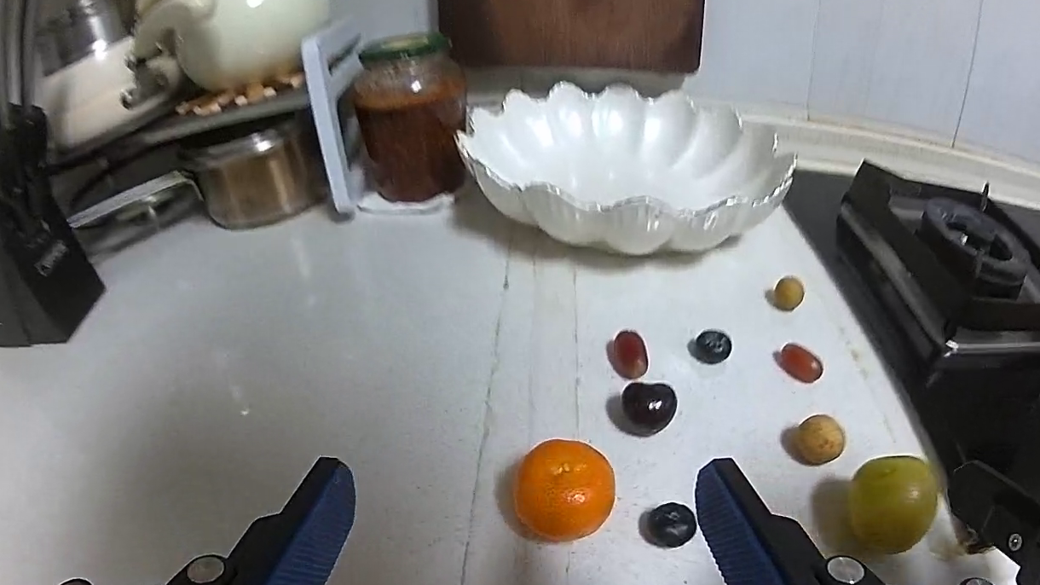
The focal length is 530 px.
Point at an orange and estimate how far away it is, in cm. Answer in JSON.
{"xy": [565, 482], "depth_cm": 20.8}
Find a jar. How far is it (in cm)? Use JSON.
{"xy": [409, 93], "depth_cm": 39.6}
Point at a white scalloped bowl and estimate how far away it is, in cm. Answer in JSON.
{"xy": [617, 170], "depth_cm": 49.2}
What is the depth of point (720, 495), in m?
0.10
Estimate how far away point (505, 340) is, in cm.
32.5
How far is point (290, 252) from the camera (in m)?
0.42
